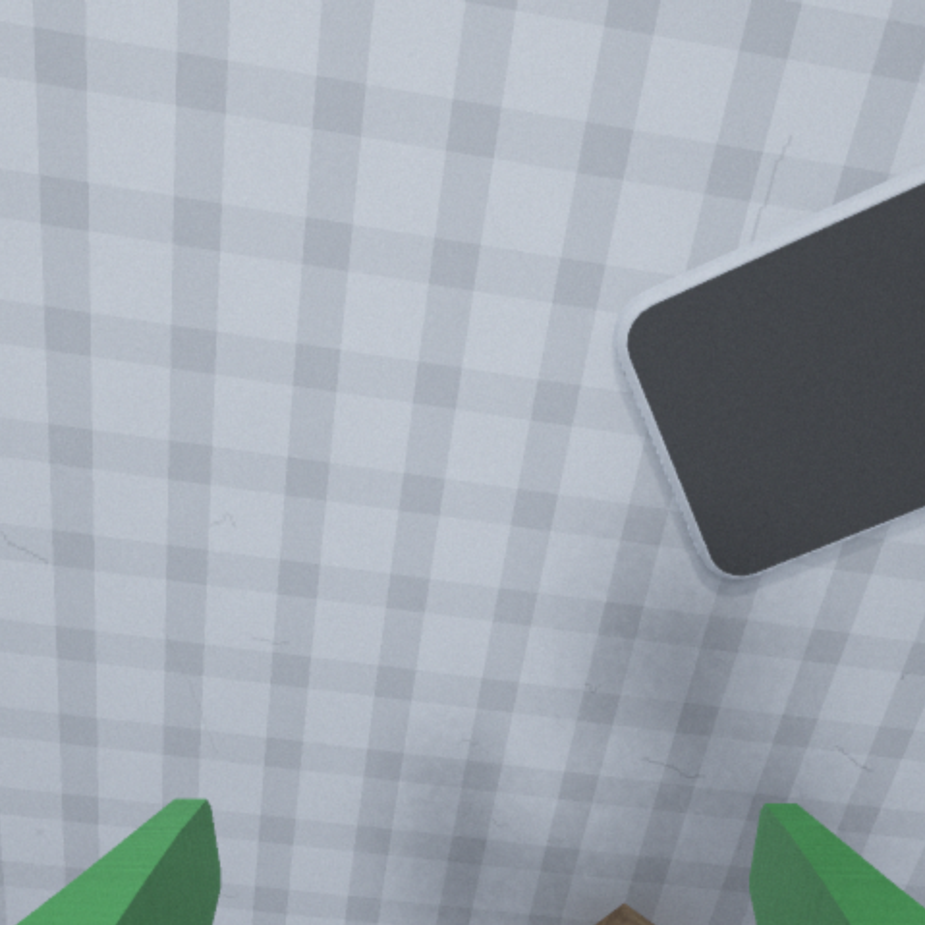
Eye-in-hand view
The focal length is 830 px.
the phone alignment move from the tool axis (millimeters; count right and up as positive) = 88, 32
fingertips to the surface at [740, 22] (millimeters) = 159
finger alignment to the surface at [188, 309] (millimeters; positive means right and up) = -68, 40
L/R offset from the fingertips to the surface at [790, 58] (millimeters; count right as positive) = 62
Image up/down needed from the gripper axis for the surface at [790, 58] = up
